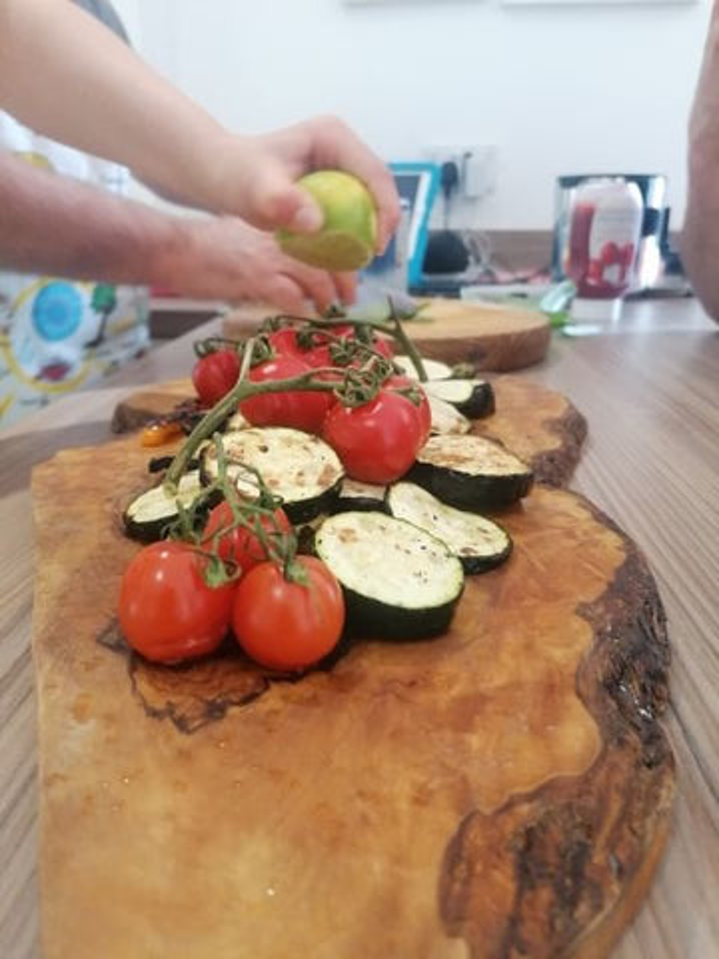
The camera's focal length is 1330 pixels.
Identify whichever of the green lime and the red tomato at (172, 604) lies farther from the camera.

the green lime

Of the spot at (74, 88) and the spot at (508, 814), is the latter farther from the camera?

nope

What is the true 3D distance from the red tomato at (172, 604) to the spot at (540, 778)? Round it.

6 inches

Depth to the spot at (540, 778), please. Round it.

17 inches

